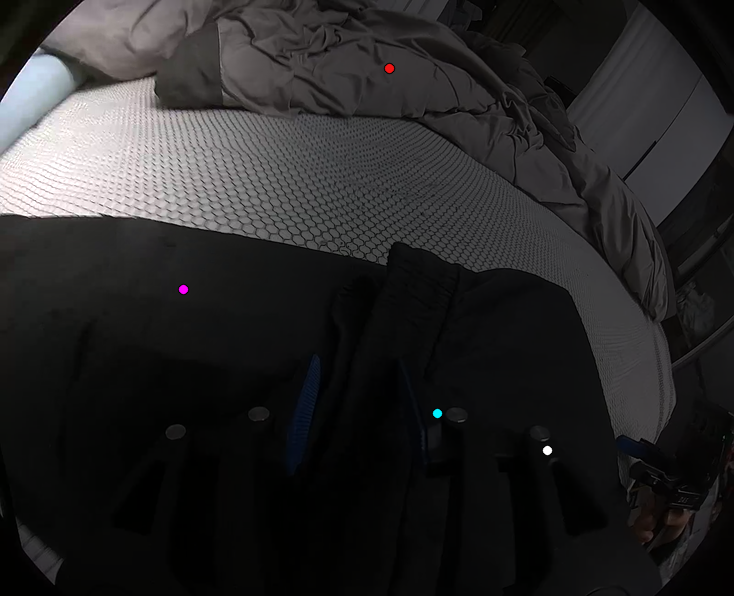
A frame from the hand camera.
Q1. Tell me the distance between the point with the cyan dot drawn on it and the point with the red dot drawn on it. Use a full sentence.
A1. The point with the cyan dot drawn on it and the point with the red dot drawn on it are 21.0 inches apart.

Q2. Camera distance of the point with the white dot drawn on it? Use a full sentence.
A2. The point with the white dot drawn on it lies at roughly 2.4 inches from the camera.

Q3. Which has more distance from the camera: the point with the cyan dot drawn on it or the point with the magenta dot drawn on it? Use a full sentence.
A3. Looking at the point with the magenta dot drawn on it and the point with the cyan dot drawn on it, the one further back is the point with the magenta dot drawn on it.

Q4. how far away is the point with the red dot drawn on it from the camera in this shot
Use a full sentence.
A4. Measured from the camera, the point with the red dot drawn on it is 15.3 inches away.

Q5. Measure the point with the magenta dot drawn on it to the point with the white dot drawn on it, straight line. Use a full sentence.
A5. Taking depth into account, the point with the magenta dot drawn on it and the point with the white dot drawn on it are 7.8 inches apart.

